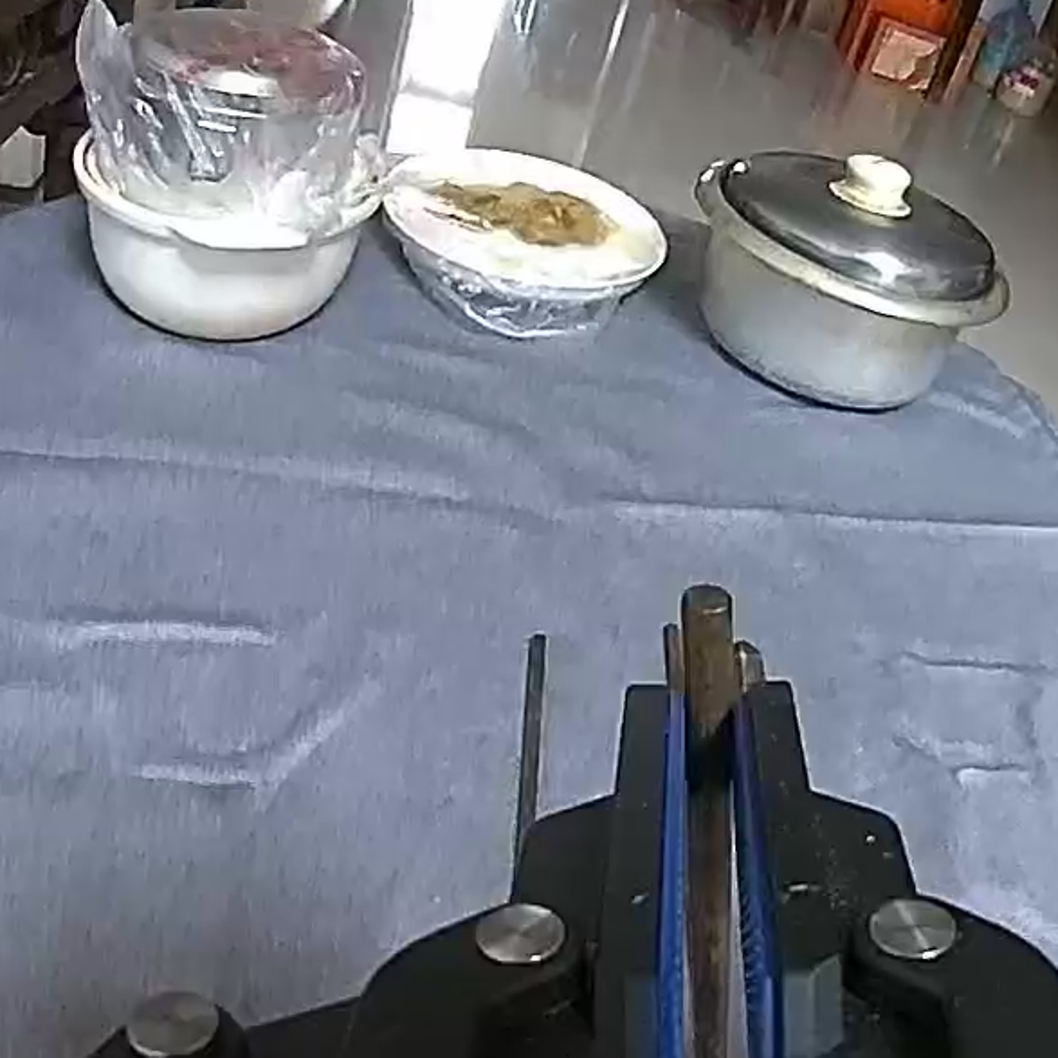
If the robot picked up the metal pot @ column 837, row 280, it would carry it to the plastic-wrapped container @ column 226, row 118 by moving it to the left in the frame.
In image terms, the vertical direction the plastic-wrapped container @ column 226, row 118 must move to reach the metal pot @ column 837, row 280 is down.
